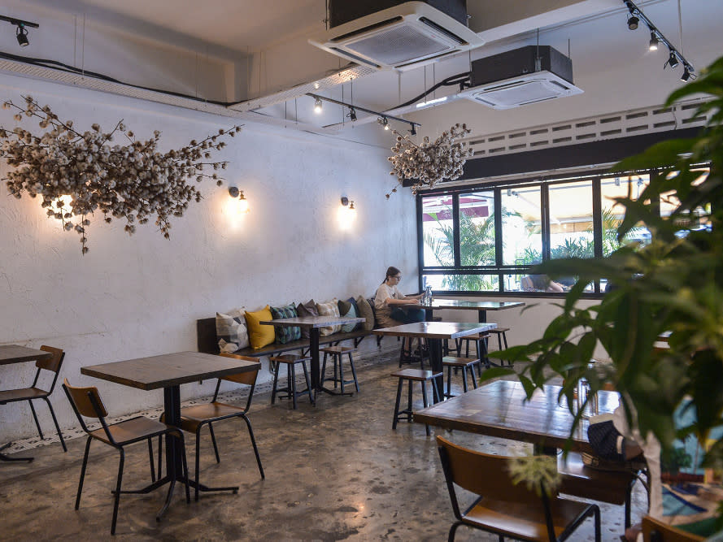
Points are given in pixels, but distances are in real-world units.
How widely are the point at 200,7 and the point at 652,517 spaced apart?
542 cm

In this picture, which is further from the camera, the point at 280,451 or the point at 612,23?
the point at 612,23

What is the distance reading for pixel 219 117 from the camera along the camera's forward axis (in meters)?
6.88

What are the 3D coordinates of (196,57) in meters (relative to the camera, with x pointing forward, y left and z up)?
(6.45, 1.91, 2.47)

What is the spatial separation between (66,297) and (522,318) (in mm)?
6248

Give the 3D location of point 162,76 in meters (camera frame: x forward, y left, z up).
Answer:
(6.17, 2.20, 2.15)

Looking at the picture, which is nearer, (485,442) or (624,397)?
(624,397)

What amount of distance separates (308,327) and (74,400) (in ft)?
9.39

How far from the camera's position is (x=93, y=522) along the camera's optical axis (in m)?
3.40

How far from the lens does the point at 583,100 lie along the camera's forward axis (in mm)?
7947

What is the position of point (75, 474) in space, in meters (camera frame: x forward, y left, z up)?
(4.22, 2.16, -1.54)

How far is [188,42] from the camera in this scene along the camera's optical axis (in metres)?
6.14

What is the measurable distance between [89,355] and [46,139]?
241 centimetres

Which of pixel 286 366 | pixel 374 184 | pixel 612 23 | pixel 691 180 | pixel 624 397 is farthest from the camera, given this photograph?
pixel 374 184

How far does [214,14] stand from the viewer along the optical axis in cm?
546

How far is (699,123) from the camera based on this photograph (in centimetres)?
699

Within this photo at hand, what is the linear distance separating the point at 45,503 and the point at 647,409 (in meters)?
4.21

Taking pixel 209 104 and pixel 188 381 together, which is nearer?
pixel 188 381

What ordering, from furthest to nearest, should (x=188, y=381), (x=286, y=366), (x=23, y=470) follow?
(x=286, y=366), (x=23, y=470), (x=188, y=381)

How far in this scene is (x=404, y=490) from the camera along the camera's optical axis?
12.4 ft

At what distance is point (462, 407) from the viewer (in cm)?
284

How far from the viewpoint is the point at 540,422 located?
2.52 m

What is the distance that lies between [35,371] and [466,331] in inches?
161
